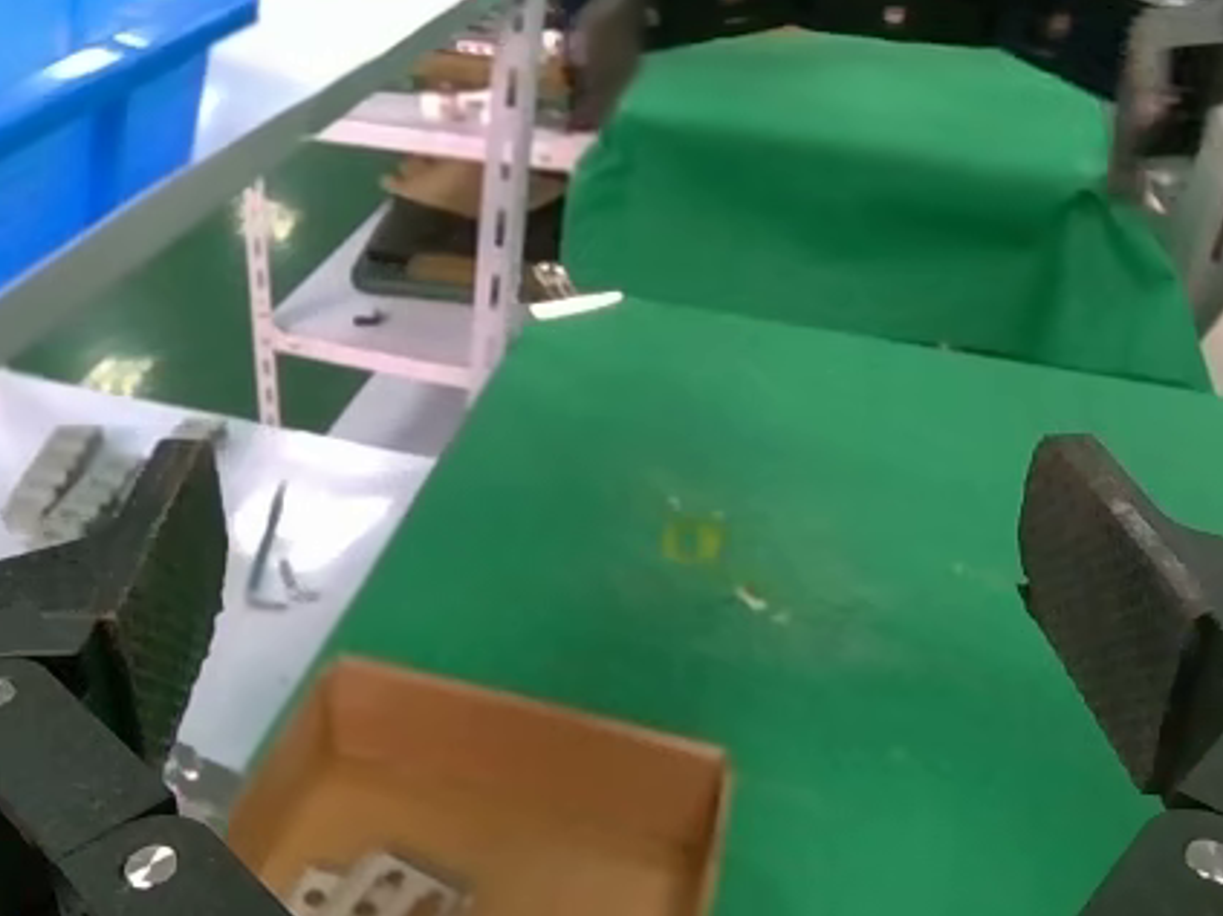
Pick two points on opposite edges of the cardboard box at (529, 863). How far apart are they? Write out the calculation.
Real size ≈ 19.4 cm
Edges: (243, 794), (706, 907)
Apparent size = √((706 - 243)² + (907 - 794)²) = 477 px
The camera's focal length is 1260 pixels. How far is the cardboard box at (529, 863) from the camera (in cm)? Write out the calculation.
Distance from the camera = focal length · real size / apparent size = 1260 · 19.4 / 477 = 51.2 cm
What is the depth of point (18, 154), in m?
0.33
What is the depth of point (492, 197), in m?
0.88
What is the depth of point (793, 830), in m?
0.56
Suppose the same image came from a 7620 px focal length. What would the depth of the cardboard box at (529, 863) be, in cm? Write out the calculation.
Distance from the camera = focal length · real size / apparent size = 7620 · 19.4 / 477 = 309.9 cm
